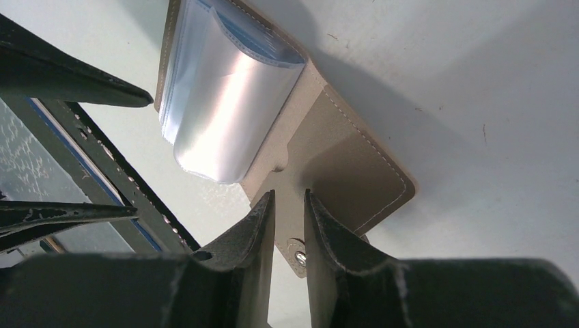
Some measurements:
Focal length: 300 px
Distance of the sleeves at 218,102 from the lens? (Unit: mm)
about 147 mm
Who's closer to the camera, the surface at 407,62 or the surface at 456,243?
the surface at 407,62
Give me the range from the camera to the holder at 348,157. (Unit: mm)
about 133 mm
Quick one: depth of the surface at 340,132? (Unit: mm)
about 133 mm
